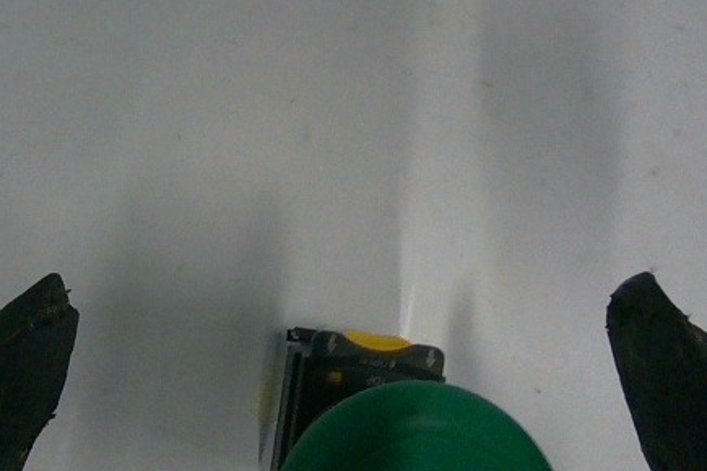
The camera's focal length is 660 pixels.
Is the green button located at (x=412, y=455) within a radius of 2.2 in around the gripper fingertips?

Yes.

